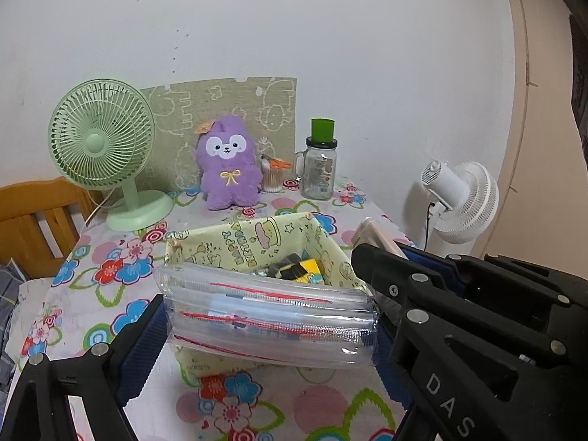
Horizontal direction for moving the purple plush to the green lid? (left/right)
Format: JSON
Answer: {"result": "right"}
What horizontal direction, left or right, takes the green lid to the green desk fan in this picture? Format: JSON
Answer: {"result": "left"}
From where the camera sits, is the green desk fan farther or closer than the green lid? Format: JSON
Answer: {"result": "closer"}
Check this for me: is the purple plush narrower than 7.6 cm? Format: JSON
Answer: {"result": false}
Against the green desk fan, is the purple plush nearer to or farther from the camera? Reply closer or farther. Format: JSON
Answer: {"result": "farther"}
